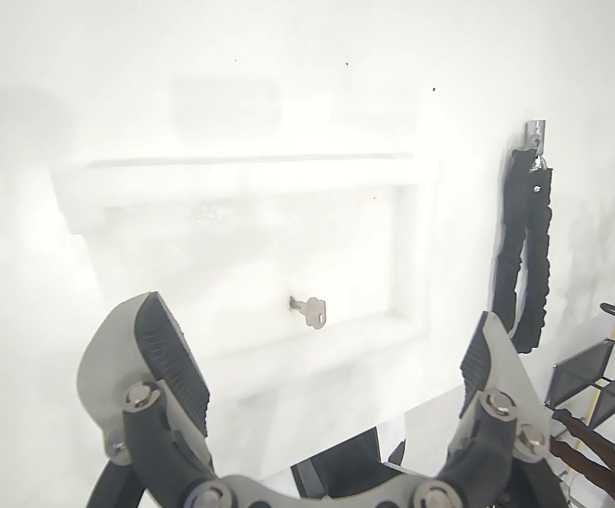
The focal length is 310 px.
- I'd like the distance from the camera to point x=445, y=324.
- Around 356 millimeters.
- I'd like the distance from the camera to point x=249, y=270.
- Around 246 millimeters.
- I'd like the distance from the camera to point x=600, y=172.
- Around 421 millimeters.
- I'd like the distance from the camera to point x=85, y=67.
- Around 190 millimeters.
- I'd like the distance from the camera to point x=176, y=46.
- Around 206 millimeters.
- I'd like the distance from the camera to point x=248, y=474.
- Around 285 millimeters.
